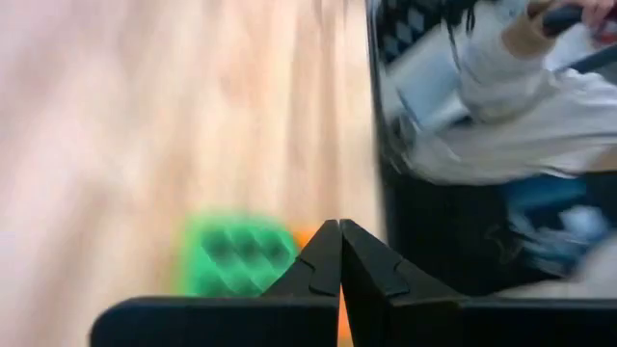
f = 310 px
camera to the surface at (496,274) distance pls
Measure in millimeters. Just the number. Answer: 644
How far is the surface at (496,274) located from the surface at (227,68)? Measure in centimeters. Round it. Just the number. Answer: 65
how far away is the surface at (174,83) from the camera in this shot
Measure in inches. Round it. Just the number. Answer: 12
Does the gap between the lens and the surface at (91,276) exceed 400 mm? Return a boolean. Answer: False
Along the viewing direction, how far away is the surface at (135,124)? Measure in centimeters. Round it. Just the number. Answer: 28
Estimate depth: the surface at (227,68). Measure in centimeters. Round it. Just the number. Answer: 36
